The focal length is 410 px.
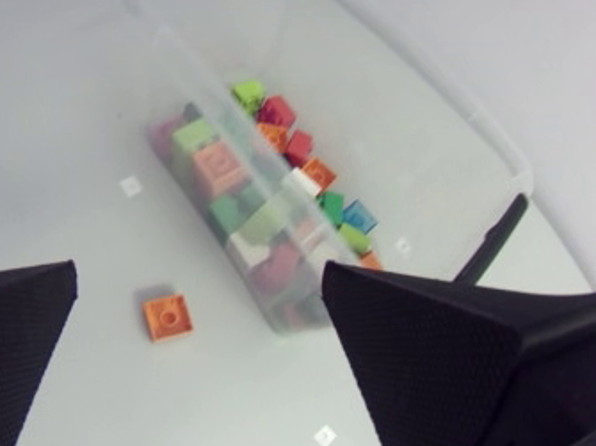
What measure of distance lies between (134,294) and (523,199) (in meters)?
0.30

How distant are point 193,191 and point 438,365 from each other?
0.956 ft

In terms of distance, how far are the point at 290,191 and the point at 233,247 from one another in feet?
0.49

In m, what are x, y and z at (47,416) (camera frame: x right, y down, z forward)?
(-0.177, 0.157, 0.239)

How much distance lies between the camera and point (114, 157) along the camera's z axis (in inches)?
13.79

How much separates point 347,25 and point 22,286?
0.32 metres

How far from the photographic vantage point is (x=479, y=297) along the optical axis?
2.84 inches

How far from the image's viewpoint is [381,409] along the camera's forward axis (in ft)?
0.30

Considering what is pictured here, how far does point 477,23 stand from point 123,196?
50.9 centimetres

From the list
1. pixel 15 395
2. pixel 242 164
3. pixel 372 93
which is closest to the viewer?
pixel 15 395

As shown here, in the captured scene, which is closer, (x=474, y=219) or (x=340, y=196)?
(x=474, y=219)

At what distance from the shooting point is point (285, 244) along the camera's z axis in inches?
9.33

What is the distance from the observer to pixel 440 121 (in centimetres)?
30.0

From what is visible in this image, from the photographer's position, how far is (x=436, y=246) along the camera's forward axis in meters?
0.35

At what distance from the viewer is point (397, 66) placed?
0.30 meters

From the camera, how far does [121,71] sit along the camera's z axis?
396 mm

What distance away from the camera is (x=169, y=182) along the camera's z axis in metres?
0.36

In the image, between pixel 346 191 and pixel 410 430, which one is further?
pixel 346 191

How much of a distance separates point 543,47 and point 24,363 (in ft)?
1.95

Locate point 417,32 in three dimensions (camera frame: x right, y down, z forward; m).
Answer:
(0.197, -0.280, 0.559)

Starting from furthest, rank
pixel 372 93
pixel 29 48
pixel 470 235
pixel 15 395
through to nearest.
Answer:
pixel 29 48 > pixel 372 93 > pixel 470 235 > pixel 15 395

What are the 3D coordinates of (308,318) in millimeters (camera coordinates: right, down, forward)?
(9, 65, 271)

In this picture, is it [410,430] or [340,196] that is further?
[340,196]
